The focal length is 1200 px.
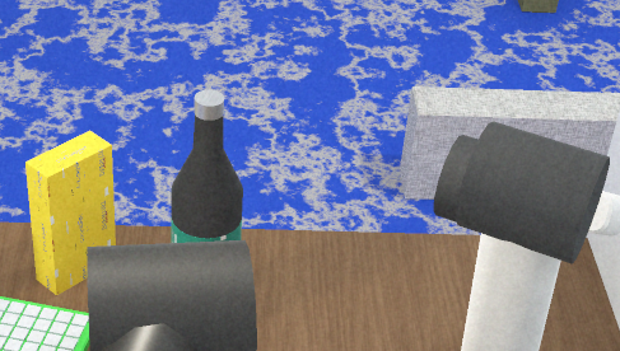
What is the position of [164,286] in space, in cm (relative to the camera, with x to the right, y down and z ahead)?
(-10.2, 7.8, 83.6)

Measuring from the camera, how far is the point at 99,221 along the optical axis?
4.556 feet

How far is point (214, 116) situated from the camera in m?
1.20

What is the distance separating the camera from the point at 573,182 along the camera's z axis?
74.1 centimetres

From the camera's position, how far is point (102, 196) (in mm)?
1372

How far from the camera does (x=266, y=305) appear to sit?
1.40 metres

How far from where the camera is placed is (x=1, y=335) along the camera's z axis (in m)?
1.31

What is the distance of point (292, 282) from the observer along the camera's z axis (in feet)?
4.72

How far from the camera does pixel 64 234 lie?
135.1cm
